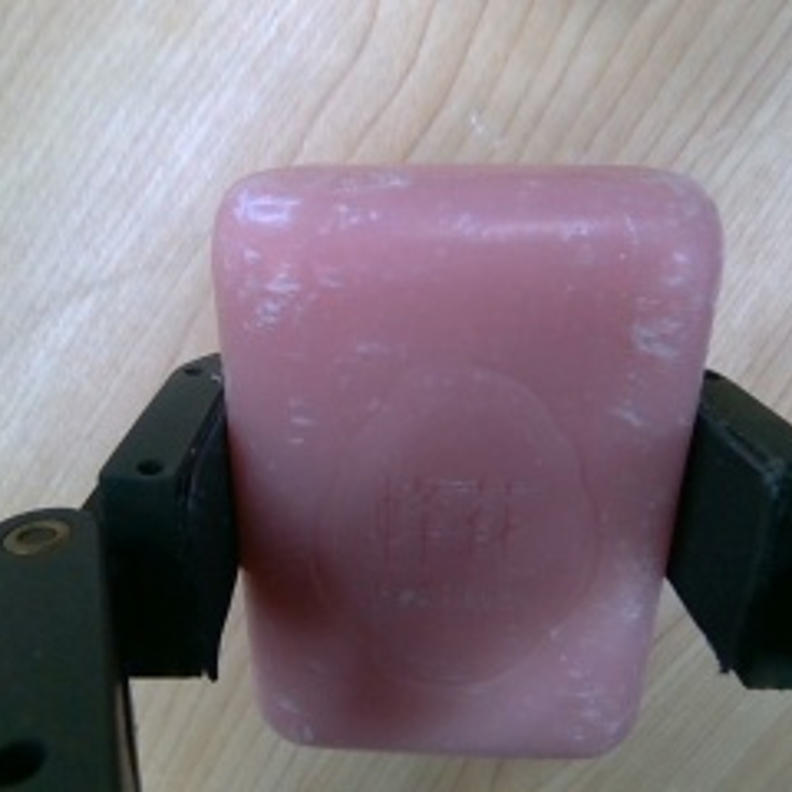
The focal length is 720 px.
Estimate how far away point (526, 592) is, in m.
0.080
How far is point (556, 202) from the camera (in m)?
0.068
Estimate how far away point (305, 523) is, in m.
0.079
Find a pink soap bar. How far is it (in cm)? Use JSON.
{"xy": [463, 305], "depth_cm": 7.0}
